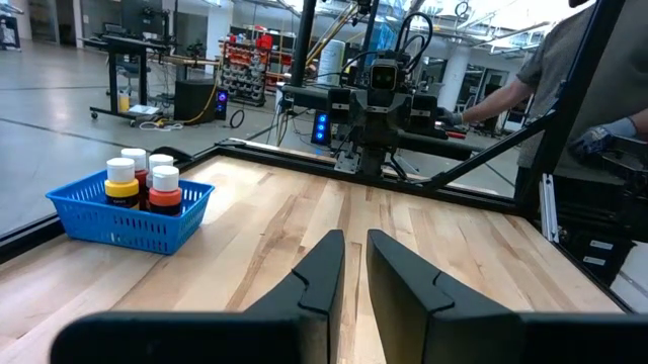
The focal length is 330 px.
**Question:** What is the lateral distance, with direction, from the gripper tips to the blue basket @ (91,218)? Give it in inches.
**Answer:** 10.8 left

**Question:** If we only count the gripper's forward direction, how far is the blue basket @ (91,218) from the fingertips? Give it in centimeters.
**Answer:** 23.0

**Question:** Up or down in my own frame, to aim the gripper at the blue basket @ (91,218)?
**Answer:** down

